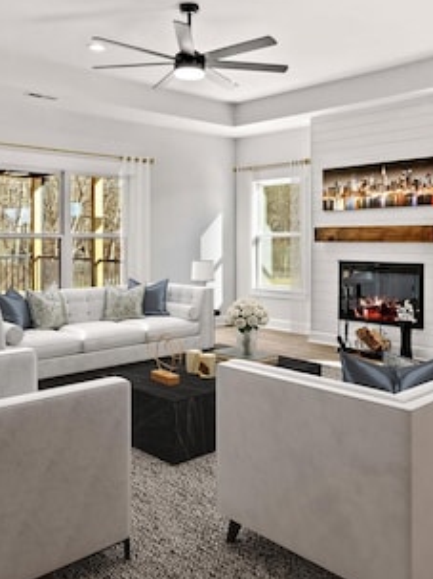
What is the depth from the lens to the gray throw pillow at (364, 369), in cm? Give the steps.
Edge pixels: (340, 366), (396, 380)
Real size across the line of sight: about 21.5 cm
Size in the image = sqrt((396 - 340)^2 + (380 - 366)^2) = 58 px
Focal length: about 590 px
Depth = focal length * real size / size in the image = 590 * 21.5 / 58 = 218.7 cm
